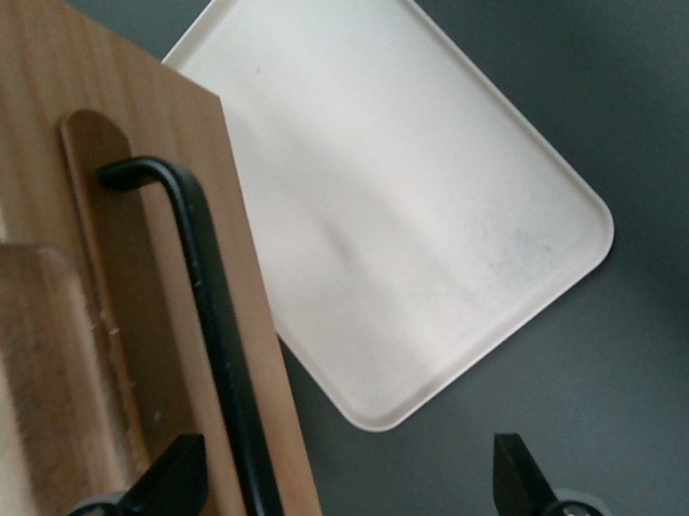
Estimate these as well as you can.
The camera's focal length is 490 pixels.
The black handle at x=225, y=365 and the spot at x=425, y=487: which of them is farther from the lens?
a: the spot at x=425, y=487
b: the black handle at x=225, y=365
a: the spot at x=425, y=487
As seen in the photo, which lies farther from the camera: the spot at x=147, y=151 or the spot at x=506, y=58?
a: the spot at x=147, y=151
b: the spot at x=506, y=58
b: the spot at x=506, y=58
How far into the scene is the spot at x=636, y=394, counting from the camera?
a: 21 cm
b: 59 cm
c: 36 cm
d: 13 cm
c: 36 cm
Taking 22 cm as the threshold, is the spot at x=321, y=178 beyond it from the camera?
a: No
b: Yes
b: Yes
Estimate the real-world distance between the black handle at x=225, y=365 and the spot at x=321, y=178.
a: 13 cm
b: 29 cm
b: 29 cm
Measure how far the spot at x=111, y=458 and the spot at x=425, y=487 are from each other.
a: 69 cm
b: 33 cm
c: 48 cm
b: 33 cm
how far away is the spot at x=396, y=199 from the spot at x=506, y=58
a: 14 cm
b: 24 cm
a: 14 cm
